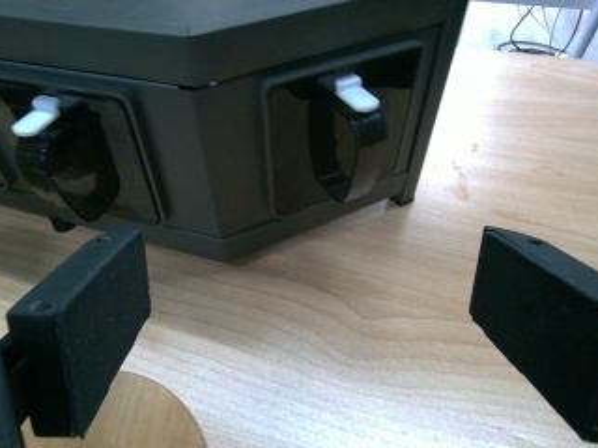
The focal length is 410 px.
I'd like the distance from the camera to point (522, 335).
~8.6 cm
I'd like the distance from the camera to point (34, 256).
~22.6 cm
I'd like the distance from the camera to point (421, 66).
~18.8 cm
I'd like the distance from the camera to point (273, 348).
~19.2 cm
